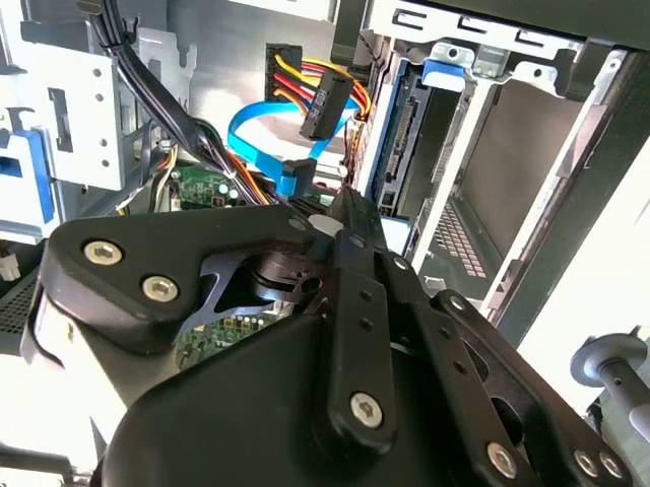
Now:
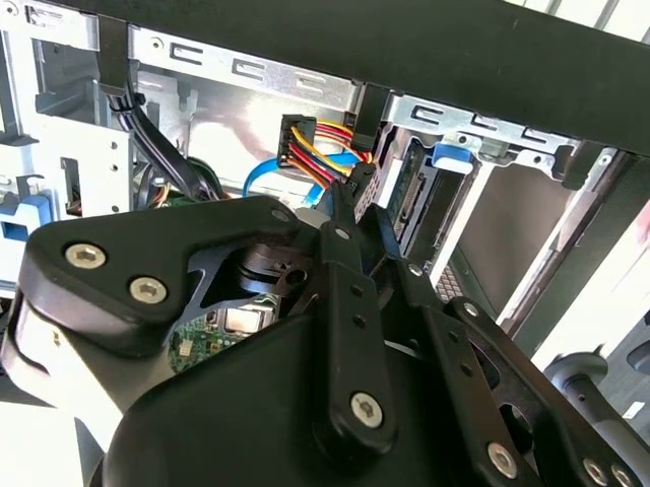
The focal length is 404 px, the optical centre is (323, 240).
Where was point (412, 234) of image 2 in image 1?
[408, 169]
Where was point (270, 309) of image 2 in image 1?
hidden
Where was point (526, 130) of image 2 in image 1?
[520, 32]
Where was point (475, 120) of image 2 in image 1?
[462, 23]
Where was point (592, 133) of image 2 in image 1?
[596, 29]
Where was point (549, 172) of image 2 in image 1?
[552, 88]
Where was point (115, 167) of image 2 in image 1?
[100, 97]
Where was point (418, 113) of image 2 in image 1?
[400, 17]
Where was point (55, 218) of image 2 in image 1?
[48, 157]
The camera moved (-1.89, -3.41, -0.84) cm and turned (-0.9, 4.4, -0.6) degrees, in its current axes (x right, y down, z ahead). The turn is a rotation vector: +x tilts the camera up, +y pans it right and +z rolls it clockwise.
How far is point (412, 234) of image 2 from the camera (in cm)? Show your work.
Match in image 1: (408, 169)
Lens distortion: small
Without the rotation = (408, 169) rotated by (0.9, -4.4, 0.6) degrees = (377, 164)
Parallax in y = 164 - 234 = -70 px
Pixels from centre = 164 - 240 = -76 px
Depth = (focal length × move down - pixels from centre × move ahead) / parallax = (404 × (-3.41) - (-76) × (-0.84)) / (-70) = (-1377.64 - 63.84) / (-70) = -1441.48 / (-70) = 20.6 cm
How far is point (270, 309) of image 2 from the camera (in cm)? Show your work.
Match in image 1: hidden, so can't triangulate
Estimated depth ≈ 40.0 cm
